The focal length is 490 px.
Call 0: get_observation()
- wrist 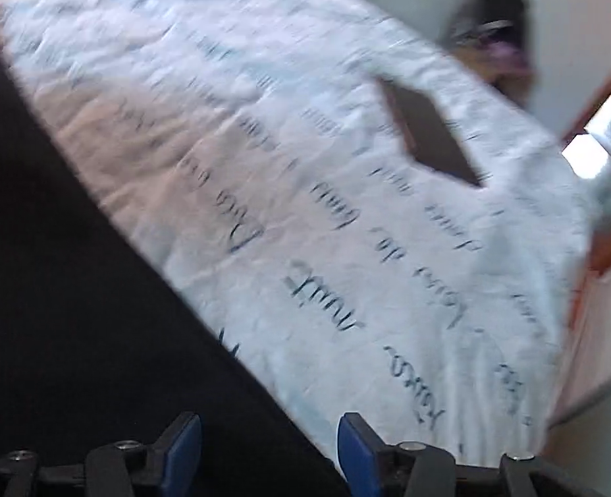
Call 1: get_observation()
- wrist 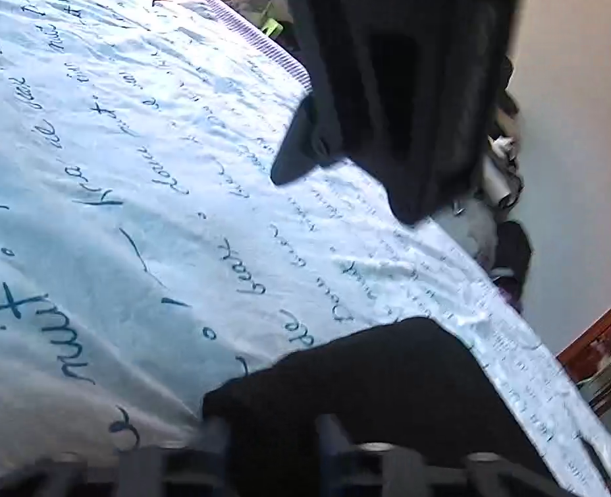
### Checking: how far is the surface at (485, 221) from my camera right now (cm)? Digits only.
226.7

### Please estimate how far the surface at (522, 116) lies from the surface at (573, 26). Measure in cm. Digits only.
66.0

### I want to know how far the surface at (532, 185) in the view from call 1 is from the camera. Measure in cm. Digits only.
239.7

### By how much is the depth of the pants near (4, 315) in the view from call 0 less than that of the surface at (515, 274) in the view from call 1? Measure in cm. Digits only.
216.4

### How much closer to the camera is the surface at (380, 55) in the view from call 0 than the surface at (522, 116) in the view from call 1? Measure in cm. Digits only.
191.0

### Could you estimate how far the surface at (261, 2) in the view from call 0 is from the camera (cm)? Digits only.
49.0

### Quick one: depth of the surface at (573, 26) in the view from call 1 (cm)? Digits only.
224.9

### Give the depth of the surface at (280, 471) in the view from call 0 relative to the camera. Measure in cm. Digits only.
15.3

